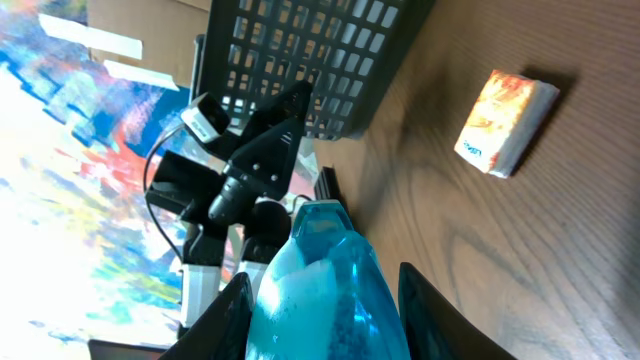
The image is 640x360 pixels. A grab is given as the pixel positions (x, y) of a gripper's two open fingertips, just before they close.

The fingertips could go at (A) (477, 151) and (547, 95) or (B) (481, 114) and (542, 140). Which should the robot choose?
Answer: B

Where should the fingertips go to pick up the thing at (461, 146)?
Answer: [[480, 173], [514, 68]]

